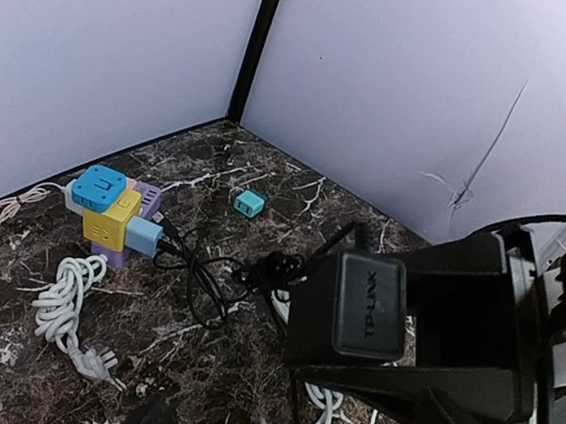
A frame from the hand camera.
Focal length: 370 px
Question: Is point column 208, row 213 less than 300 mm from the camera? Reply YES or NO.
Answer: NO

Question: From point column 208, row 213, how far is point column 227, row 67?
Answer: 432 mm

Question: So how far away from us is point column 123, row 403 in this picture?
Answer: 332 mm

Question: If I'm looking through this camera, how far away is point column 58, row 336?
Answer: 342 mm

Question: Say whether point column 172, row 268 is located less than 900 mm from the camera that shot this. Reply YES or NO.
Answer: YES

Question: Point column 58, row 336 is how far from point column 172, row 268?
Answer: 171 mm

